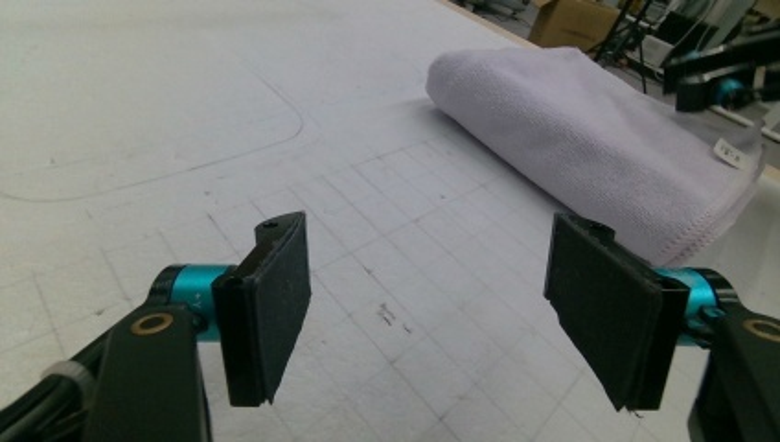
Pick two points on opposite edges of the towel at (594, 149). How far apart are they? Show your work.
Physical size ≈ 19.0 cm
Endpoints: (426, 80), (741, 209)
Size in the image = √((741 - 426)² + (209 - 80)²) = 340 px
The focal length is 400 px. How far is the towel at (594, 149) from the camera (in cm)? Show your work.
Distance = focal length · physical size / size in the image = 400 · 19.0 / 340 = 22.4 cm
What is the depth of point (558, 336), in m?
0.17
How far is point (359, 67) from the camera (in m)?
0.31
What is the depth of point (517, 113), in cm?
23.5
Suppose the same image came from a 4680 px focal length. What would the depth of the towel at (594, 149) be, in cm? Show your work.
Distance = focal length · physical size / size in the image = 4680 · 19.0 / 340 = 261.5 cm
